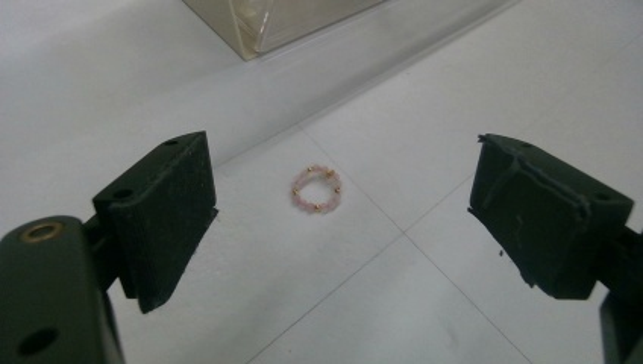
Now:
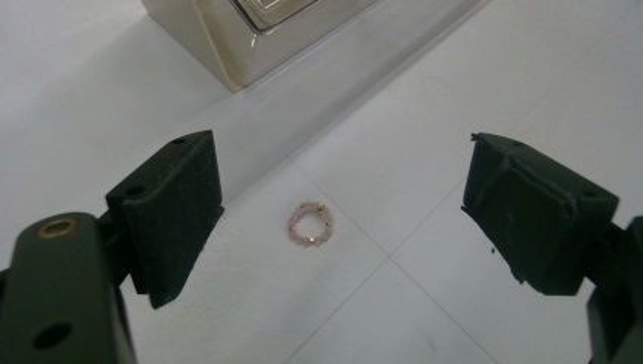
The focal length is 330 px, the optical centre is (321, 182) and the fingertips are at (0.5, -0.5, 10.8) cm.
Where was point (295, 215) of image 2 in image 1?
[301, 179]
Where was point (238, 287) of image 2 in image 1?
[228, 250]
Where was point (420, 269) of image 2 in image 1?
[439, 249]
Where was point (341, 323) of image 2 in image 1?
[346, 300]
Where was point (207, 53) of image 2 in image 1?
[223, 24]
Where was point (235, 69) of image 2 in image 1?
[250, 39]
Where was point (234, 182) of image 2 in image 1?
[237, 142]
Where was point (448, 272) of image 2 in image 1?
[470, 255]
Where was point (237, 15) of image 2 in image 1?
out of view
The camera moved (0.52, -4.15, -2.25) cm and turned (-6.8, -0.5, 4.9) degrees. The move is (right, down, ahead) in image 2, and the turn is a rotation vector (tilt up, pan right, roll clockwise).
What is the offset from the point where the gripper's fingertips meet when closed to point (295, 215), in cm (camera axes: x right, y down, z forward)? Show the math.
In image 1: (301, 179)
Lens distortion: small
Without the rotation = (301, 179) rotated by (6.8, 0.5, -4.9) degrees = (302, 141)
Parallax in y = 141 - 215 = -74 px
Pixels from centre = 141 - 182 = -41 px
Depth = (focal length * move down - pixels from centre * move ahead) / parallax = (330 * (-4.15) - (-41) * (-2.25)) / (-74) = (-1369.5 - 92.25) / (-74) = -1461.75 / (-74) = 19.8 cm
Right of the camera = (x - centre x) * depth / focal length = (295 - 321) * 19.8 / 330 = -1.6 cm
Down from the camera = (y - centre y) * depth / focal length = (215 - 182) * 19.8 / 330 = 2.0 cm
Offset = (right, down, depth) - fingertips = (-1.6, 2.0, 19.8) - (0.5, -0.5, 10.8) = (-2.1, 2.5, 9.0) cm
Between the fingers? no
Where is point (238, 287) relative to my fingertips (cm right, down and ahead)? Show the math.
In image 1: (228, 250)
Lens distortion: small
Without the rotation = (228, 250) rotated by (6.8, 0.5, -4.9) degrees = (237, 217)
Parallax in y = 217 - 287 = -70 px
Pixels from centre = 217 - 182 = 35 px
Depth = (focal length * move down - pixels from centre * move ahead) / parallax = (330 * (-4.15) - 35 * (-2.25)) / (-70) = (-1369.5 - (-78.75)) / (-70) = -1290.75 / (-70) = 18.4 cm
Right of the camera = (x - centre x) * depth / focal length = (238 - 321) * 18.4 / 330 = -4.6 cm
Down from the camera = (y - centre y) * depth / focal length = (287 - 182) * 18.4 / 330 = 5.9 cm
Offset = (right, down, depth) - fingertips = (-4.6, 5.9, 18.4) - (0.5, -0.5, 10.8) = (-5.1, 6.4, 7.6) cm
Between the fingers? no
